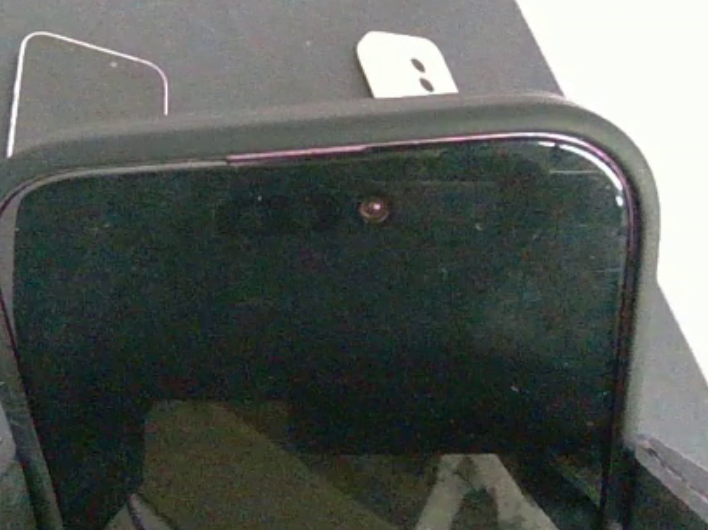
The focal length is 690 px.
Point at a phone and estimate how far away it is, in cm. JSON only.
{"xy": [309, 365], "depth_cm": 7.9}
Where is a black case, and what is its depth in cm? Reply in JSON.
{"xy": [367, 121], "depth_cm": 6.9}
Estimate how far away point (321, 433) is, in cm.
8.2
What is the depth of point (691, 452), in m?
0.51
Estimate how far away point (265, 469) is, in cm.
8.4
